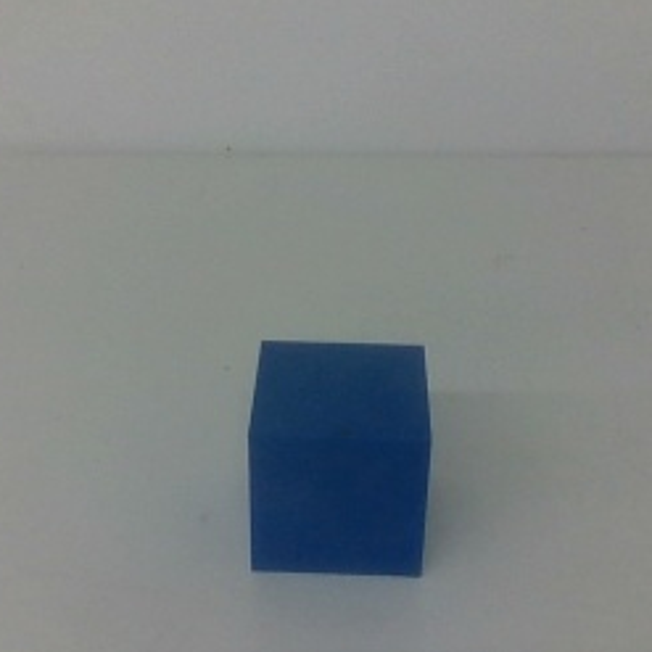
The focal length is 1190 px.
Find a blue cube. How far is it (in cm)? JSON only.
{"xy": [339, 455], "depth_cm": 32.7}
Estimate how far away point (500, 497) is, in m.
0.39
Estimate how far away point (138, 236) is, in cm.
54.7
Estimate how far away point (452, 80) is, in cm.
60.9
